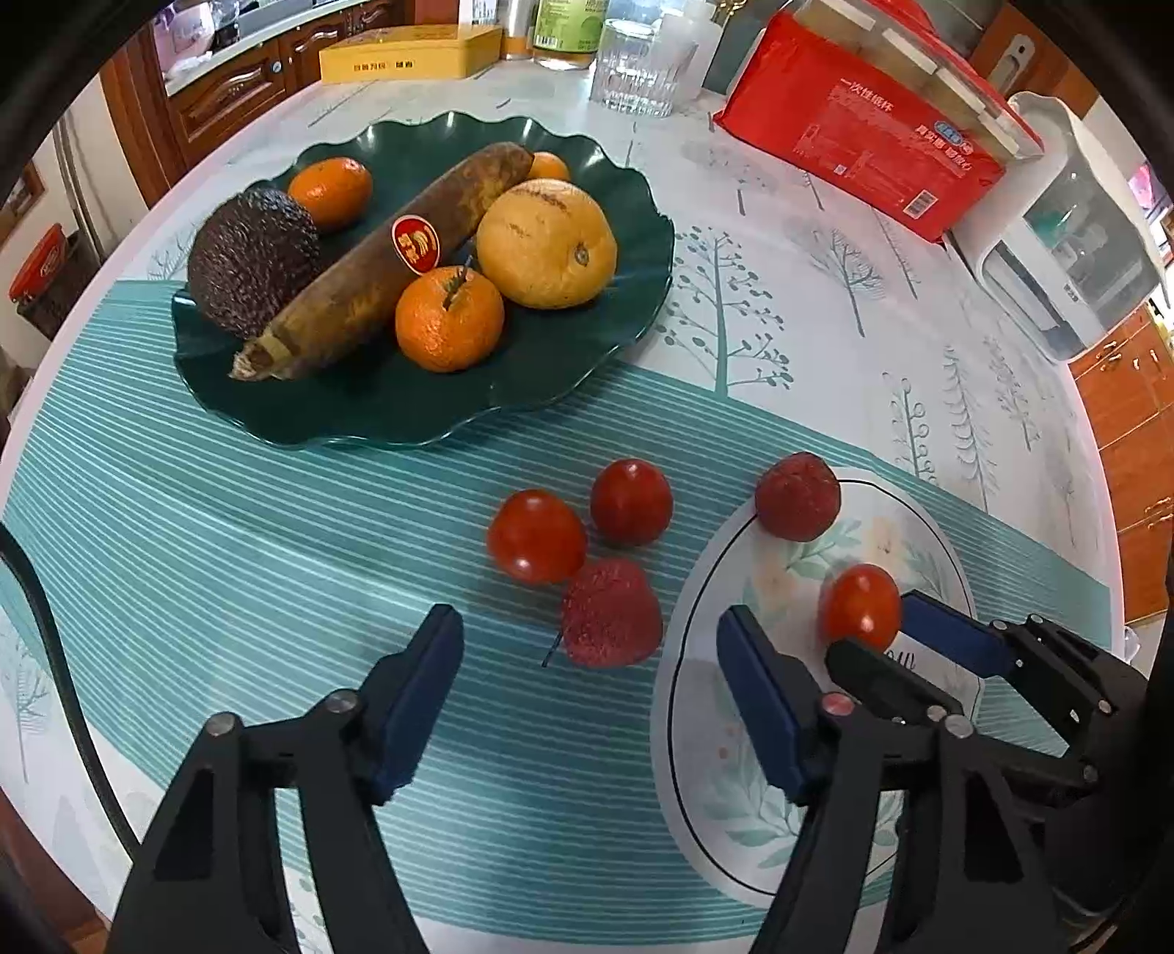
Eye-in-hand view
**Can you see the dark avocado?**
Yes

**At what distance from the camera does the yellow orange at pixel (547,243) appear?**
Approximately 0.138 m.

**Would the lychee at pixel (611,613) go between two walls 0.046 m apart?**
Yes

